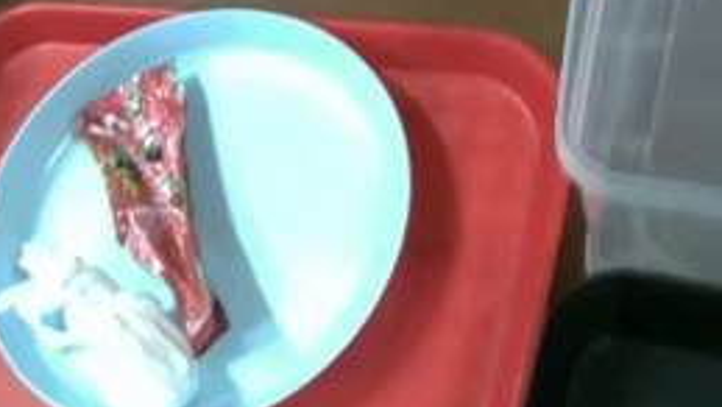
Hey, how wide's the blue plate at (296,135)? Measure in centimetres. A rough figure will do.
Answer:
18 centimetres
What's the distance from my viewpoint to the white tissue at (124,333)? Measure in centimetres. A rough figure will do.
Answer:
35 centimetres
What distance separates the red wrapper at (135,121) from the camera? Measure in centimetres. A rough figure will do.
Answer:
39 centimetres
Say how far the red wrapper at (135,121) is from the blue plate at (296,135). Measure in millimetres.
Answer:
73 millimetres
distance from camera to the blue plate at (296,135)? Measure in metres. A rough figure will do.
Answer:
0.37 metres
